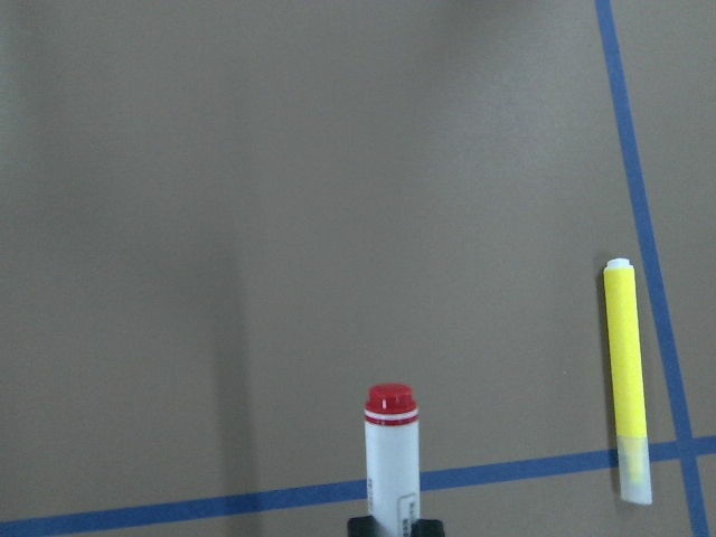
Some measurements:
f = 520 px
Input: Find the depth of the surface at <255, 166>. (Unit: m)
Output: It's about 0.307m away.
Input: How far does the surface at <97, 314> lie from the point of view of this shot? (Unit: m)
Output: 0.283m, roughly.
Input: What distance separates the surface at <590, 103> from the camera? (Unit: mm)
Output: About 330mm from the camera.
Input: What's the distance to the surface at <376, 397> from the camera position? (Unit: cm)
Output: 17.3cm or so.
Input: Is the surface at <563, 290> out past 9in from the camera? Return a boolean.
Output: True
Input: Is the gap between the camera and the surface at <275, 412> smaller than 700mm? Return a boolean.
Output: True
